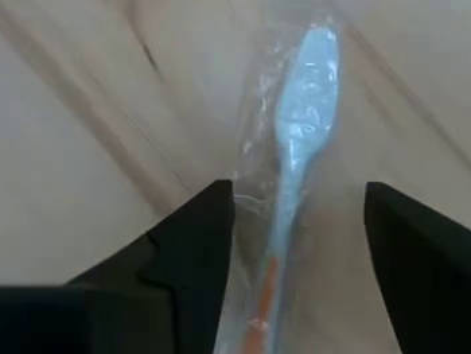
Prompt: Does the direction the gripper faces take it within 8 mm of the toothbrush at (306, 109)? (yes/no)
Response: No.

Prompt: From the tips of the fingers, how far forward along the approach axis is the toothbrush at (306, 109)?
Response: About 13 mm.

